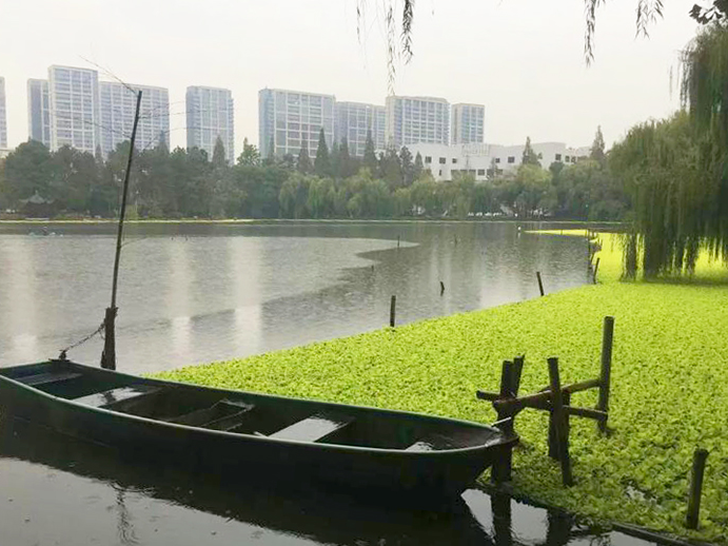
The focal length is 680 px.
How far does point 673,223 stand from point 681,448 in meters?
13.0

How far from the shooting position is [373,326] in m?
13.4

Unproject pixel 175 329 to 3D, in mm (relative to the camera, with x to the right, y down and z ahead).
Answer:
(-3660, 1094, 13195)

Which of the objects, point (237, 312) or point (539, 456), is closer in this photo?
point (539, 456)

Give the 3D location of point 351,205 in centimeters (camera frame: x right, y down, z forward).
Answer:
(-133, -714, 7143)

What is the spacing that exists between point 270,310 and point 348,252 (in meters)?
18.1

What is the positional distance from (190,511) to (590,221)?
206 feet

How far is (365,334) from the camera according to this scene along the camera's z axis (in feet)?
37.7

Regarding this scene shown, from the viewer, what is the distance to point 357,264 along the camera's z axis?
27.4 m

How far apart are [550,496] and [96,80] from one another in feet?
102

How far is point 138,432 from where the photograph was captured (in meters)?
5.48

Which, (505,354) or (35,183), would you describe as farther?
(35,183)

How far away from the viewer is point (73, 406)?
5826mm

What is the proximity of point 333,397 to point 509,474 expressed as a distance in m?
2.64

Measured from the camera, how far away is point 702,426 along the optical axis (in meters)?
5.99

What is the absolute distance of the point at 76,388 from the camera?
703 centimetres

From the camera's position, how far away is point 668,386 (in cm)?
737

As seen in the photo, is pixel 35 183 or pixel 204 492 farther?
pixel 35 183

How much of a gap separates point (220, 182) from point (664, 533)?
240ft

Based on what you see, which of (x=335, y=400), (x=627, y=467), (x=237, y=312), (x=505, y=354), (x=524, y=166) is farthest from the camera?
(x=524, y=166)

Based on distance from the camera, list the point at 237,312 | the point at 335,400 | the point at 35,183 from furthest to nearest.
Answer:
the point at 35,183
the point at 237,312
the point at 335,400

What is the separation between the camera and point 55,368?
7.19 meters

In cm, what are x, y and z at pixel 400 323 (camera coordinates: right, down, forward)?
(75, 101, 1377)
